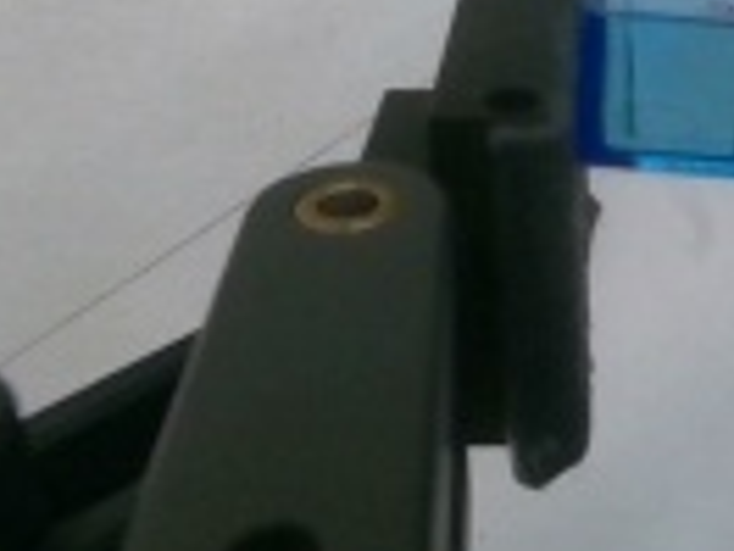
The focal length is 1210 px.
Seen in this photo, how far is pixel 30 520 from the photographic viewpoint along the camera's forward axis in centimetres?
7.3

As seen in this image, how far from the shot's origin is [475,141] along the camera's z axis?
0.085 metres

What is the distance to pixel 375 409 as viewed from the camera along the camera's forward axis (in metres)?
0.065

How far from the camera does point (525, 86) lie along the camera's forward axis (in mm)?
86

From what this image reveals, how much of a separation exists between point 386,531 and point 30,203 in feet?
0.485

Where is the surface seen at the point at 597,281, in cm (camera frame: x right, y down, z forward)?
(3.7, 0.1, 19.1)

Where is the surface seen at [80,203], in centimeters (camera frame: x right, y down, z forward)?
(-4.2, -1.1, 19.5)

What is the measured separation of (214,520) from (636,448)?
13.1cm

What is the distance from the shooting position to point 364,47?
0.673 feet

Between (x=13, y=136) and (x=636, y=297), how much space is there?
9.9 cm

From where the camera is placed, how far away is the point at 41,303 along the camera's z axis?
7.44 inches

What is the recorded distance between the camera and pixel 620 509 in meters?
0.178

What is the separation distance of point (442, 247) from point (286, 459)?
0.066 ft

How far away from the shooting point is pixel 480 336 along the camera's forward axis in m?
0.089

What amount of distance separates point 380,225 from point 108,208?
122mm

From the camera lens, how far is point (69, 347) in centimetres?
18.7

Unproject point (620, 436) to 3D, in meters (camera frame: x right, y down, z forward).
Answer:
(0.038, 0.024, 0.182)

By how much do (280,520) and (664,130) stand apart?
0.045 m
